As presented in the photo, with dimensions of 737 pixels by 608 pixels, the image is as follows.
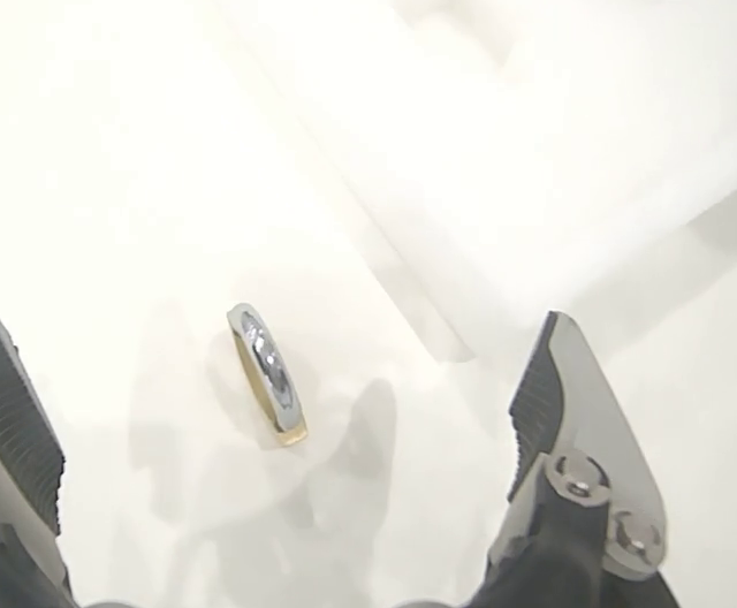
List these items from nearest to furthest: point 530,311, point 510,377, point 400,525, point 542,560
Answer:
point 542,560 < point 530,311 < point 400,525 < point 510,377

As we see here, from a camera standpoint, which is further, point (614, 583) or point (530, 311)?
point (530, 311)

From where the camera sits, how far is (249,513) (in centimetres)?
18.4

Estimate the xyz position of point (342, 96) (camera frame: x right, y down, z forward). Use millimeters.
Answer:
(-8, -69, 182)

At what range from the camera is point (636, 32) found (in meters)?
0.221

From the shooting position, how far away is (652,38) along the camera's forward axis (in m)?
0.221

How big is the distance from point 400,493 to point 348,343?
0.054 m

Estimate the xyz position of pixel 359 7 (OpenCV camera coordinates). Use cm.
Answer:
(-0.3, -11.0, 20.2)

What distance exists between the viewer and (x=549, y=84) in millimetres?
207

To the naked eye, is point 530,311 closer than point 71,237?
Yes

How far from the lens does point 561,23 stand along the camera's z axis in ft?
0.714

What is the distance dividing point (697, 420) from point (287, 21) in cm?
20.5

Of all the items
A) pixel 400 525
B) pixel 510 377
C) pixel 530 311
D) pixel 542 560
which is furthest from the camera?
pixel 510 377

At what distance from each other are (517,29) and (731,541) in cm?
19.9

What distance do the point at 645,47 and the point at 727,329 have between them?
11.1cm

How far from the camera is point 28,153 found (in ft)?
0.665

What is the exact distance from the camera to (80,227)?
0.199m

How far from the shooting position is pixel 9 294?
0.615 feet

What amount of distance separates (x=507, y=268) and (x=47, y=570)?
0.143 metres

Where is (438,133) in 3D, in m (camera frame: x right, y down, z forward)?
(0.023, -0.058, 0.192)

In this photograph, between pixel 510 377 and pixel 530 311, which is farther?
pixel 510 377

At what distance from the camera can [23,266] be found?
0.627ft

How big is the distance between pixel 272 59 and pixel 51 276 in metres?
0.121
